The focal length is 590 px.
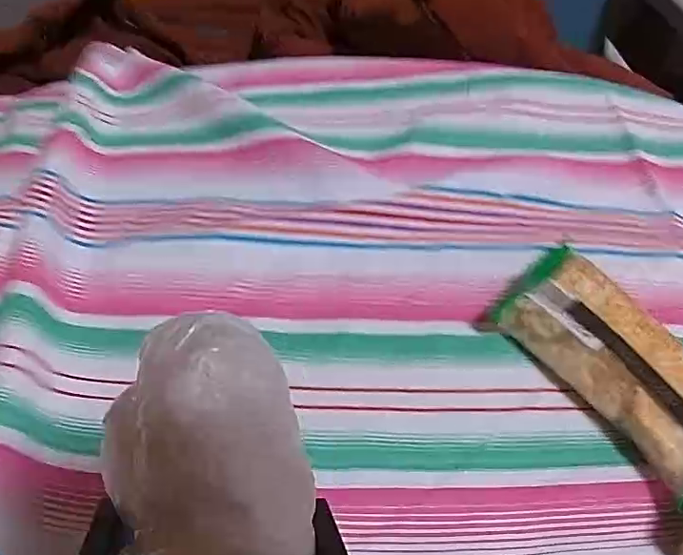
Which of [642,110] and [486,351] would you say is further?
[642,110]

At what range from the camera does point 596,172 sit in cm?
29.6

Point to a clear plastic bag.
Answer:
[212,503]

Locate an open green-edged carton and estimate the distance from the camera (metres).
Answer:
(617,370), 0.196 metres

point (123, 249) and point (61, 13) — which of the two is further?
point (61, 13)

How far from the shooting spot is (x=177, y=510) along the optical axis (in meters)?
0.08

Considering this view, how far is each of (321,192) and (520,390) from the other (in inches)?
5.00

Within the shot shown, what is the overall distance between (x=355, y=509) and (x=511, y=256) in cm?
13.3

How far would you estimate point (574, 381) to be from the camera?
20.8 cm

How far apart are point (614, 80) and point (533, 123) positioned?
3.97 inches

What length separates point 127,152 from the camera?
30.1 centimetres

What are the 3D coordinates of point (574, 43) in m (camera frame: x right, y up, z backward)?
(0.371, 0.360, -0.802)

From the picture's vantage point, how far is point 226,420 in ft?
0.27

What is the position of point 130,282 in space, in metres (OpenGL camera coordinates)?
(-0.089, -0.001, -0.237)

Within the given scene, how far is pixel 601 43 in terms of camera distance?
795 millimetres

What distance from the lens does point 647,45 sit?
746 mm

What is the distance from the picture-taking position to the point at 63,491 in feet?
0.57

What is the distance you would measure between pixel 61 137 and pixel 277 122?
0.12 metres

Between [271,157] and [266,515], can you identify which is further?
[271,157]
